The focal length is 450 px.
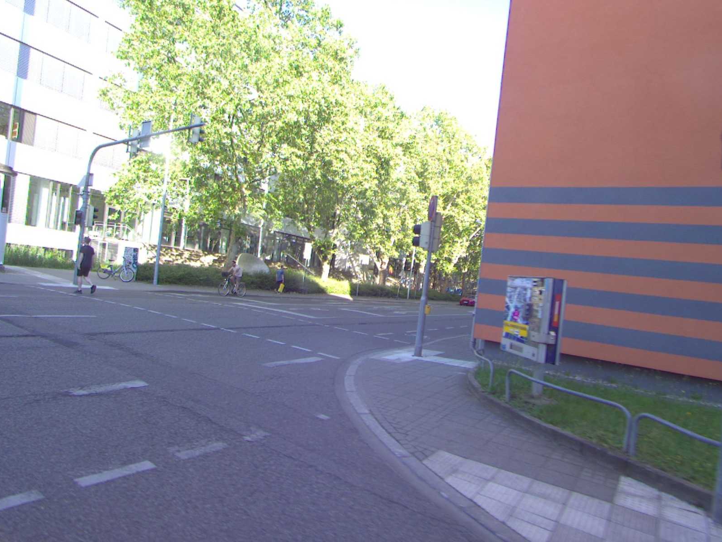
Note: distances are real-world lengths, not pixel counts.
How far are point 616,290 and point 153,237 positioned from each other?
36.3 m

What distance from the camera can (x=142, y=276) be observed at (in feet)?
71.8

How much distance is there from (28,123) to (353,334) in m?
27.6

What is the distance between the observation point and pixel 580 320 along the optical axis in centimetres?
769

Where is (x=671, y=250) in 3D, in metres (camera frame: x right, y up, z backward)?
(4.93, 0.30, -7.08)

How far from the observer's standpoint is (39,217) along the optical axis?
29620 mm

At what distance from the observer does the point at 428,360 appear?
31.8ft

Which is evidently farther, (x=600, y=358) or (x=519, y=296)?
(x=600, y=358)

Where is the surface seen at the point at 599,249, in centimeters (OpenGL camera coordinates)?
(405, 34, -759)

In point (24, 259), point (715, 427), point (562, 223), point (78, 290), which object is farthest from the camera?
point (24, 259)

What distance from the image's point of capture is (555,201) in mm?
8025

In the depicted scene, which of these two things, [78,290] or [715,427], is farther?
[78,290]

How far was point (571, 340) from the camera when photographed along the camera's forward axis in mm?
7714

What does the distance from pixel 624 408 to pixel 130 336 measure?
8070 millimetres

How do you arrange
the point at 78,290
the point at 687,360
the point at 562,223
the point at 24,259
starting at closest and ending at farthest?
the point at 687,360 → the point at 562,223 → the point at 78,290 → the point at 24,259

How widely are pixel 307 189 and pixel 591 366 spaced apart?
28279 millimetres

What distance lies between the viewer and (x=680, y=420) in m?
5.49

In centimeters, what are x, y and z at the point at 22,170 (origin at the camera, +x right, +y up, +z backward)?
(-2097, 600, -2775)

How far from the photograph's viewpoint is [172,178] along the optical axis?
2574 cm

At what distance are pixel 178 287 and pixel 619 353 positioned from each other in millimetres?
20750

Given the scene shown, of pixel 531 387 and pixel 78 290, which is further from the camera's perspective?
pixel 78 290

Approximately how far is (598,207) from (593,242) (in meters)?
0.58

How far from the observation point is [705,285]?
6853 mm
